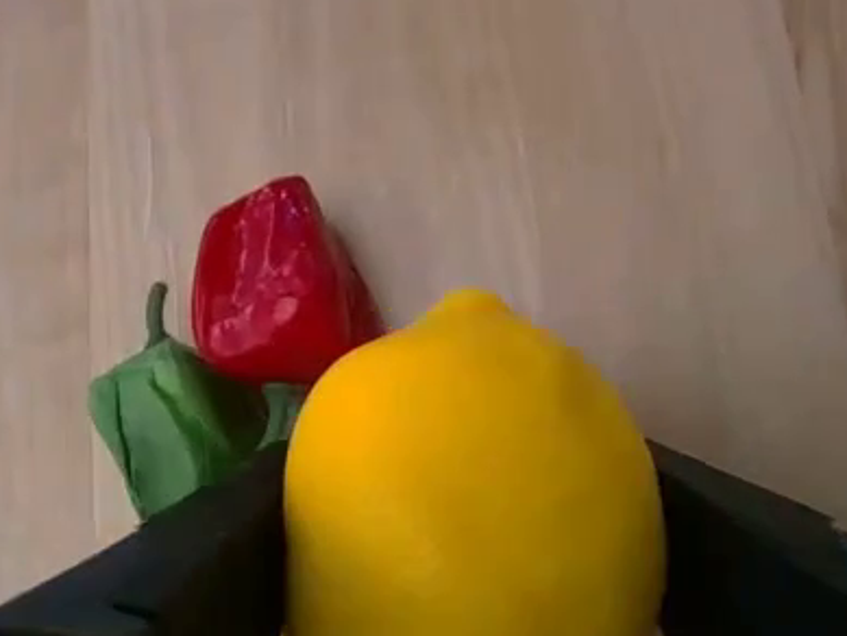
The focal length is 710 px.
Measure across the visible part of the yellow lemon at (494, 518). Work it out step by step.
Actual size ≈ 4.4 cm
Edge pixels: (286, 518), (663, 518)
Apparent size = 663 - 286 = 377 px
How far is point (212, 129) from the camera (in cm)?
14.7
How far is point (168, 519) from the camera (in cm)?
7.8
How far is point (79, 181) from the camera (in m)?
0.153
